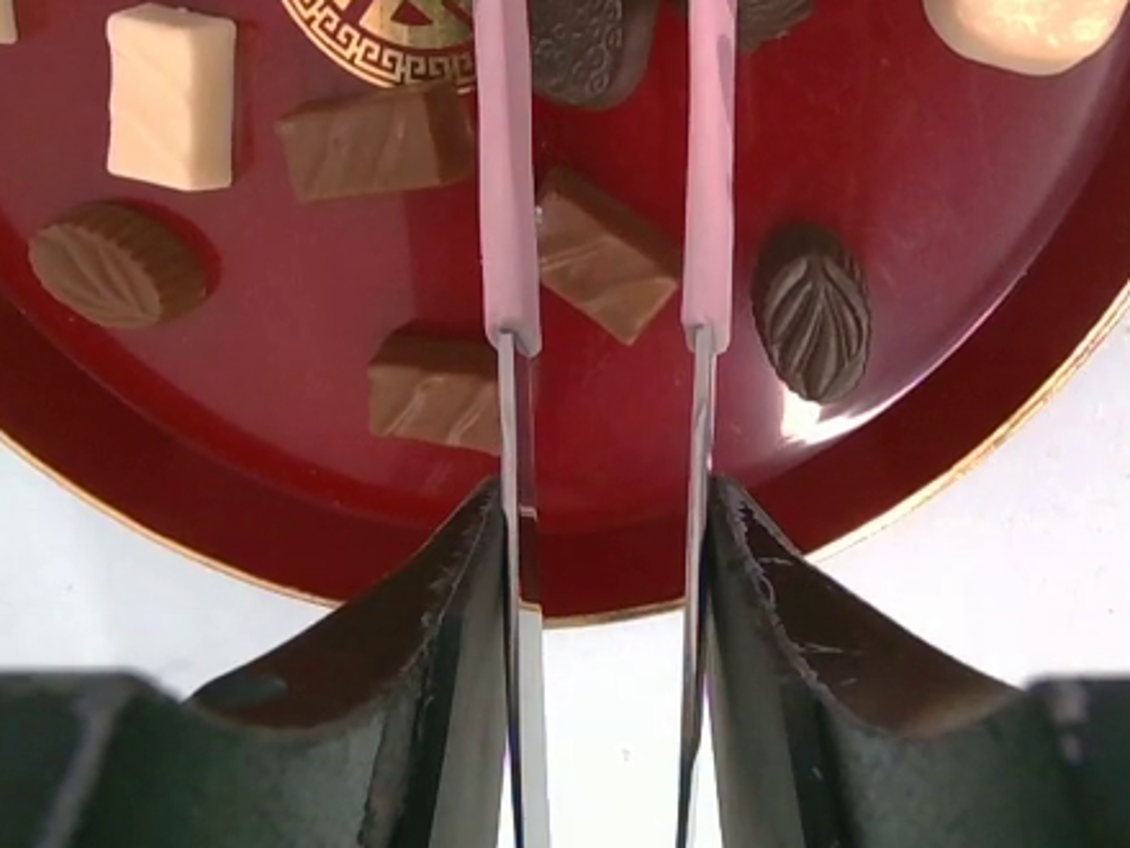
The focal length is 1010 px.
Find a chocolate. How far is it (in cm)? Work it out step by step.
Location: (604, 258)
Edge pixels: (565, 298), (628, 210)
Apparent size = sqrt((628 - 565)^2 + (298 - 210)^2) = 108 px
Physical size ≈ 2.2 cm
Distance from the camera = focal length * physical size / apparent size = 1010 * 2.2 / 108 = 20.6 cm
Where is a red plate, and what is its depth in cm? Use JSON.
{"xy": [982, 188], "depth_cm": 20.0}
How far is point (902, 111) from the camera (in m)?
0.197
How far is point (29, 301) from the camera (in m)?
0.243
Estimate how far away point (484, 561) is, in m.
0.109
